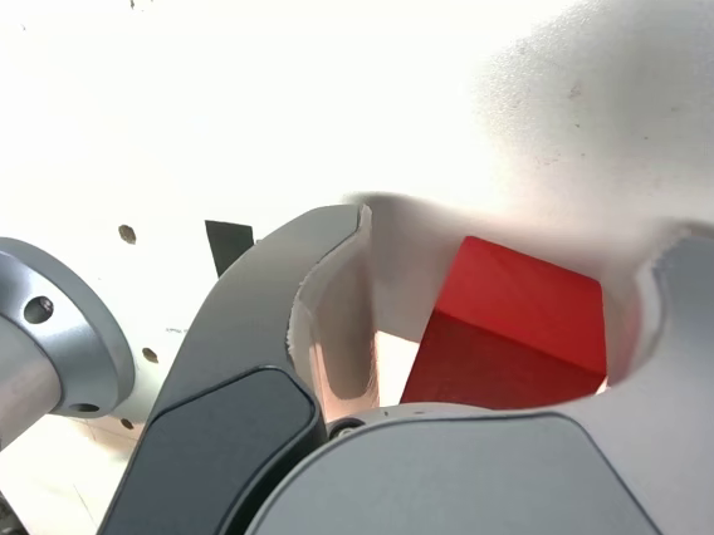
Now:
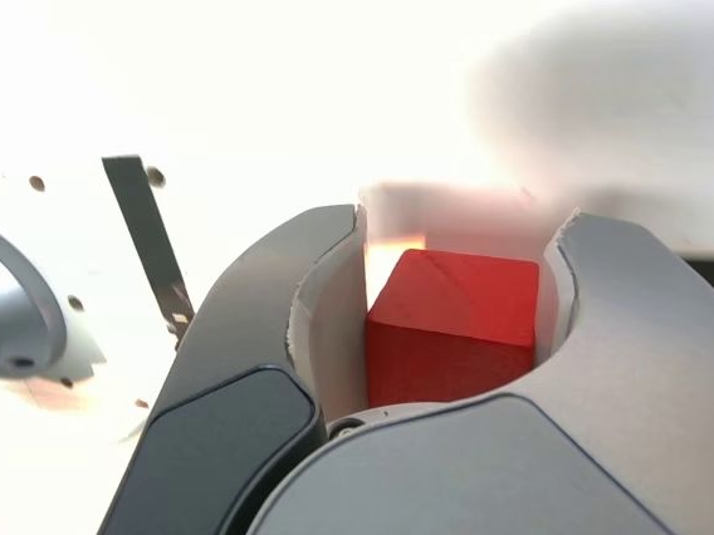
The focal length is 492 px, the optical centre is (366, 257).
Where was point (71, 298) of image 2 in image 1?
[145, 350]
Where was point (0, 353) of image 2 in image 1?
[67, 397]
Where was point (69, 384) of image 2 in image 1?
[129, 426]
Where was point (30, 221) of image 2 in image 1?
[113, 267]
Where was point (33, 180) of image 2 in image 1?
[123, 229]
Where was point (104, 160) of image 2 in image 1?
[208, 222]
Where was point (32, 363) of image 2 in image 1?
[96, 409]
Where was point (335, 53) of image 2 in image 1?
[517, 152]
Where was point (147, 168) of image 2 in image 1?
[256, 238]
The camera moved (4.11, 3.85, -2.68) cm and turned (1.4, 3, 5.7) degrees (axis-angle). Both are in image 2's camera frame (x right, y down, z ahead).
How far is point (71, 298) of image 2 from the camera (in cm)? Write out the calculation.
Same point in image 1: (145, 350)
Lens distortion: small
Corrected for the turn = (145, 350) rotated by (-1.4, -3, -5.7) degrees = (123, 389)
Shift in y = 389 − 298 = 91 px
Pixels from centre = 389 − 257 = 132 px
Depth = (focal length × move down − pixels from centre × move ahead) ÷ shift = (492 × 3.85 − 132 × (-2.68)) ÷ 91 = (1894.2 − (-353.76)) ÷ 91 = 2247.96 ÷ 91 = 24.7 cm
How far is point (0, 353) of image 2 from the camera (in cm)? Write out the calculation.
Same point in image 1: (67, 397)
Lens distortion: small
Corrected for the turn = (67, 397) rotated by (-1.4, -3, -5.7) degrees = (45, 447)
Shift in y = 447 − 353 = 94 px
Pixels from centre = 447 − 257 = 190 px
Depth = (focal length × move down − pixels from centre × move ahead) ÷ shift = (492 × 3.85 − 190 × (-2.68)) ÷ 94 = (1894.2 − (-509.2)) ÷ 94 = 2403.4 ÷ 94 = 25.6 cm
